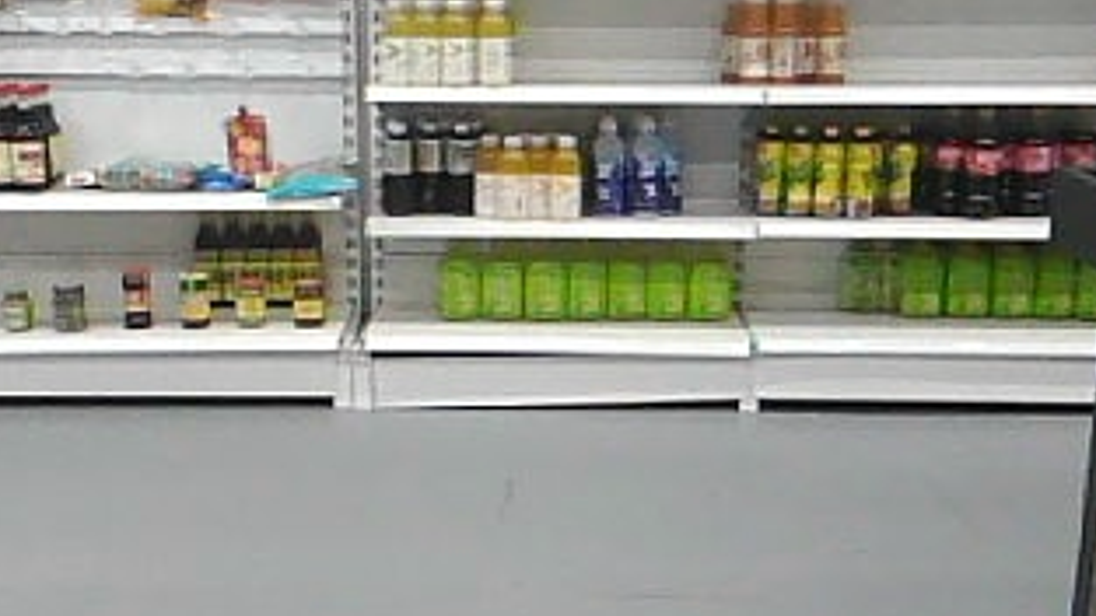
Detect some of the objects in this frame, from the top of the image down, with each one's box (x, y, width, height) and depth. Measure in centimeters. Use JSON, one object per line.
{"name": "white store shelf", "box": [368, 80, 399, 32], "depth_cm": 385.7}
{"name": "green bottle", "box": [438, 248, 45, 74], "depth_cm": 404.7}

